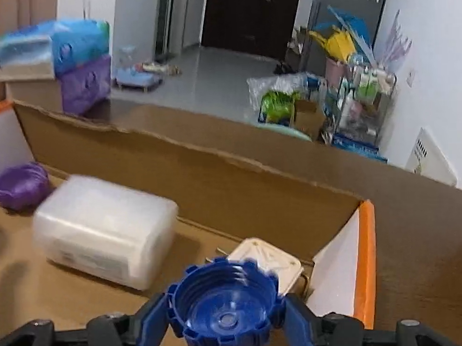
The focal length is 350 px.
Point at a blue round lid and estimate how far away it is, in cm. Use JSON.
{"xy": [226, 306], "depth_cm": 13.9}
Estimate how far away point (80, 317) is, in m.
0.190
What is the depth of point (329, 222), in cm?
23.1
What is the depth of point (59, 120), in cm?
26.4
